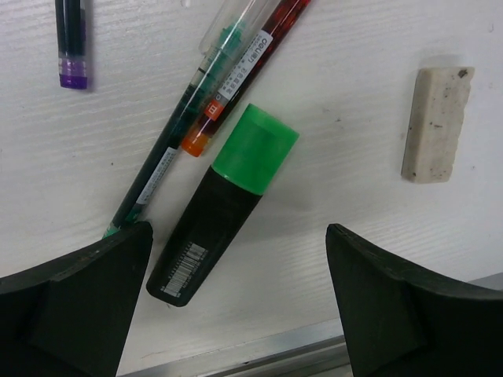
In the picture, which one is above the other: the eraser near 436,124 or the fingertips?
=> the eraser near 436,124
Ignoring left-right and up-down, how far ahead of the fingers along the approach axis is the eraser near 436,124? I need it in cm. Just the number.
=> 3.2
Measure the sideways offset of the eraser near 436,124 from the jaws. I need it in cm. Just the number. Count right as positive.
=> +9.2
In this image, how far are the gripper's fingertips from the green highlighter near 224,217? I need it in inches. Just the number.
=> 0.6
